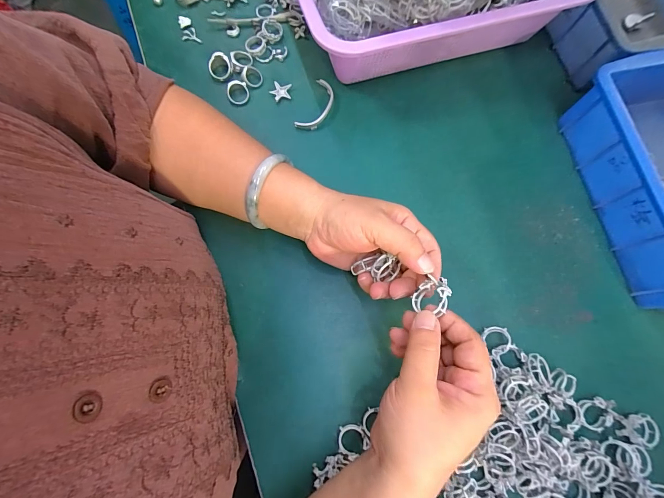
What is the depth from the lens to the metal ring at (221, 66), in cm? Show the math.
Edges: (220, 51), (220, 81)
Actual span across the line of sight ≈ 3.4 cm
Span in pixels = 81 - 51 = 30 px
Focal length ≈ 320 px
Distance from the camera = focal length · actual span / span in pixels = 320 · 3.4 / 30 = 36.3 cm
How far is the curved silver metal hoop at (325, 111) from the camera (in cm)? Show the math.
Edges: (325, 80), (300, 129)
Actual span across the line of sight ≈ 6.1 cm
Span in pixels = √((325 - 300)² + (129 - 80)²) = 55 px
Distance from the camera = focal length · actual span / span in pixels = 320 · 6.1 / 55 = 35.5 cm
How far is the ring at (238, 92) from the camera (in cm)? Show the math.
Edges: (237, 79), (237, 105)
Actual span across the line of sight ≈ 2.8 cm
Span in pixels = 105 - 79 = 26 px
Distance from the camera = focal length · actual span / span in pixels = 320 · 2.8 / 26 = 34.5 cm
